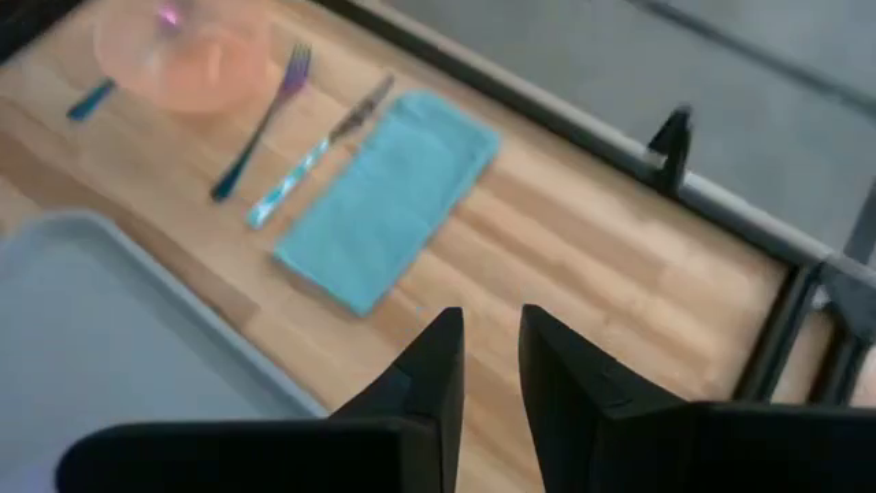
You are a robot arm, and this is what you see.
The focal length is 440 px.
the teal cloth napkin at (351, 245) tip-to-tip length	234 mm
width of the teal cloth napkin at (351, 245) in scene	115 mm
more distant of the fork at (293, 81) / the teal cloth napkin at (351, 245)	The fork
